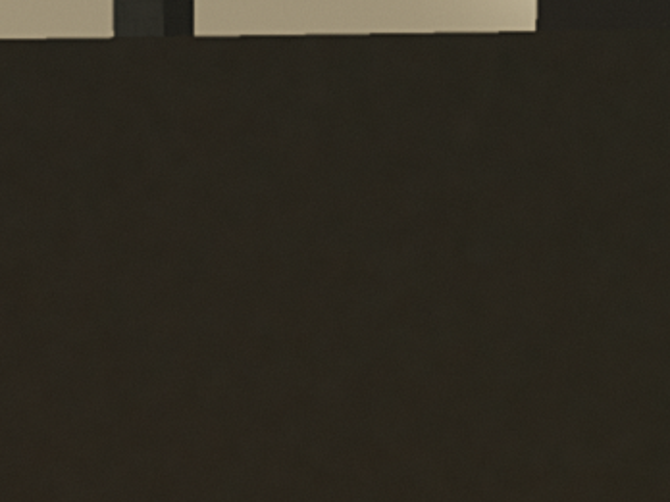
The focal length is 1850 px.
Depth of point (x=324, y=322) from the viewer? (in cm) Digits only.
43.2
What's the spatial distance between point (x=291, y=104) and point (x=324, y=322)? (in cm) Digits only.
5.1
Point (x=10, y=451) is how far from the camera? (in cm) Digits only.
43.9
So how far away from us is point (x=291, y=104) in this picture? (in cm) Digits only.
42.8
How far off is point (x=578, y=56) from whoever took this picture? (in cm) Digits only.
42.3
